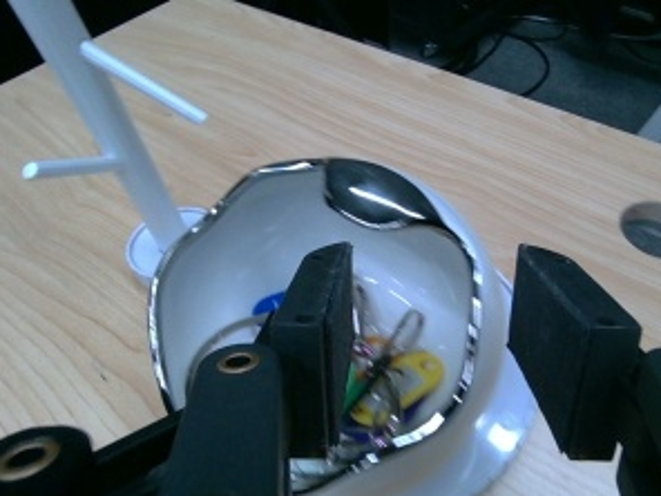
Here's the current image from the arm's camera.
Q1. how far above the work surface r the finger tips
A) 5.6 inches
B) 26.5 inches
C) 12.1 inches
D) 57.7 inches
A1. A) 5.6 inches

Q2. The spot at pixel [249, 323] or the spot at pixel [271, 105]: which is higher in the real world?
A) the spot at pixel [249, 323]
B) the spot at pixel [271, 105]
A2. A) the spot at pixel [249, 323]

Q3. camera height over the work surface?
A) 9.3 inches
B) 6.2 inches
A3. A) 9.3 inches

